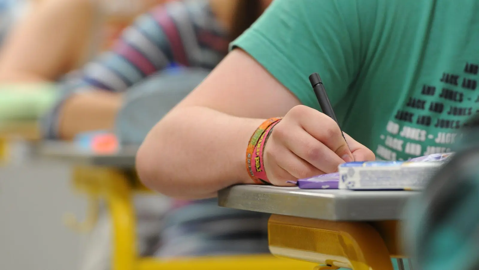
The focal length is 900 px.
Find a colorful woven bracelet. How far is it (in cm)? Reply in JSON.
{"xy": [254, 145], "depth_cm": 106.2}
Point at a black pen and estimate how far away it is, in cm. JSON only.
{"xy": [323, 98], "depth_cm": 108.1}
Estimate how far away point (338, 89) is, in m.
1.163
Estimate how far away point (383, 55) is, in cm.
116.0
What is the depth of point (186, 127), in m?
1.160
